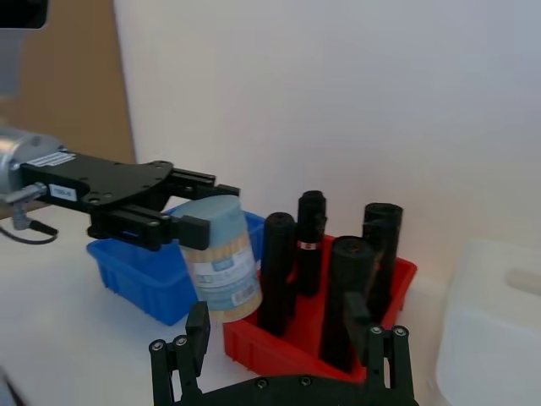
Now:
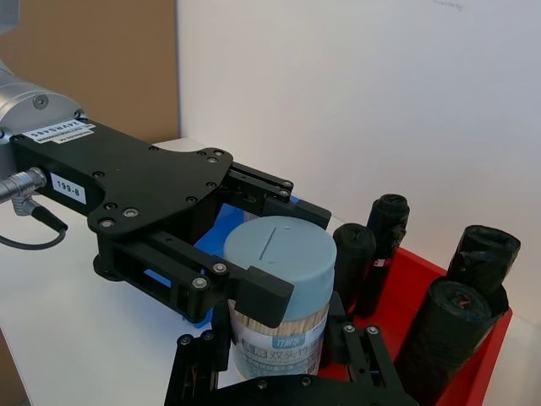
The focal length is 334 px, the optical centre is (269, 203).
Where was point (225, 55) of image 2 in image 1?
[170, 101]
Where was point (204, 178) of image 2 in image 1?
[153, 176]
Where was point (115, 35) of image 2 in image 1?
[68, 93]
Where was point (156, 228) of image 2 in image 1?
[125, 203]
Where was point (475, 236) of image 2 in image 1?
[371, 209]
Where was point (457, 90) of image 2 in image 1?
[353, 107]
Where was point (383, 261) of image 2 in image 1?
[314, 245]
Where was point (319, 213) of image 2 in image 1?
[232, 189]
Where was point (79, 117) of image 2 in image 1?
[62, 150]
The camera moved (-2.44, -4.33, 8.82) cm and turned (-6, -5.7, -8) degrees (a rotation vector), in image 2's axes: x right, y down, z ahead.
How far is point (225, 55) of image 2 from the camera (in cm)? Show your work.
Same point in image 1: (170, 101)
Lens distortion: small
Corrected for the turn = (170, 101) rotated by (6, 5.7, 8) degrees = (220, 53)
Parallax in x = 220 - 225 = -5 px, too small to triangulate
Depth ~ 68.8 cm
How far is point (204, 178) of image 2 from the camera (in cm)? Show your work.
Same point in image 1: (153, 176)
Lens distortion: small
Corrected for the turn = (153, 176) rotated by (6, 5.7, 8) degrees = (195, 128)
Parallax in y = 128 - 178 = -50 px
Pixels from centre = 128 - 203 = -75 px
Depth = (focal length * move down - pixels from centre * move ahead) / parallax = (334 * (-4.33) - (-75) * 8.82) / (-50) = (-1446.22 - (-661.5)) / (-50) = -784.72 / (-50) = 15.7 cm
